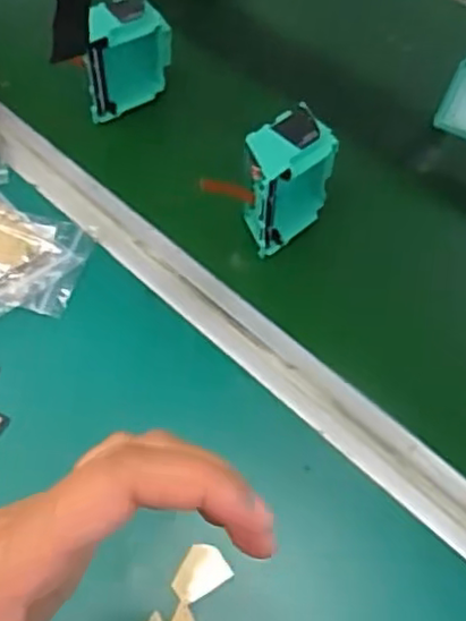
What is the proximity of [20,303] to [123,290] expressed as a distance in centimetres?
6.6

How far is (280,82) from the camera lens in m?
0.639

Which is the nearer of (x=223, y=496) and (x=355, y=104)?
(x=223, y=496)

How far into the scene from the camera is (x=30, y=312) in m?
0.456

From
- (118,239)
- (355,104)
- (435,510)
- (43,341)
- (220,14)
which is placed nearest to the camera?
(435,510)

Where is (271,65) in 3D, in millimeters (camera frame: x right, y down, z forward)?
(34, -217, 651)

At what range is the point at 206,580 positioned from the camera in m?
0.364

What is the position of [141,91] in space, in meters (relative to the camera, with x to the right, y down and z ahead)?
(-0.075, -0.179, 0.596)

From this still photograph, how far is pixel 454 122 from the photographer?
1.795ft

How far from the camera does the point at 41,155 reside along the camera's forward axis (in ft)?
1.799

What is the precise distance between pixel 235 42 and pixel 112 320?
0.329 m

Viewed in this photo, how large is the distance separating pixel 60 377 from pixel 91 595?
13.3 cm

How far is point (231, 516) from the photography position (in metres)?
0.205

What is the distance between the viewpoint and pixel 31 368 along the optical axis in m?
0.439

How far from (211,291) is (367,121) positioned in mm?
219

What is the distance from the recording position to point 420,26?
2.204 feet

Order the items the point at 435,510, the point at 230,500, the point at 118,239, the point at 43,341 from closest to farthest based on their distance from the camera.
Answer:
the point at 230,500 → the point at 435,510 → the point at 43,341 → the point at 118,239

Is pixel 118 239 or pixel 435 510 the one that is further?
pixel 118 239

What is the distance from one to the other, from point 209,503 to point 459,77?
1.473 feet

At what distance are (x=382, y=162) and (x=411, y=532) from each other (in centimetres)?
29.0

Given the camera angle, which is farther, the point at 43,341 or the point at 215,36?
the point at 215,36

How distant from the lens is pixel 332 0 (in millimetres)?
700

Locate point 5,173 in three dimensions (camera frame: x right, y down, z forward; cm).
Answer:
(-16.5, -9.9, 52.6)
